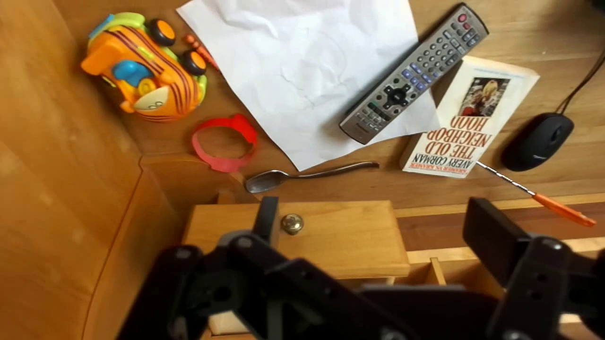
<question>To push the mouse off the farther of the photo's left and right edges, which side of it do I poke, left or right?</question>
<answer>right</answer>
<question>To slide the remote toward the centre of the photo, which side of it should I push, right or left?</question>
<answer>right</answer>
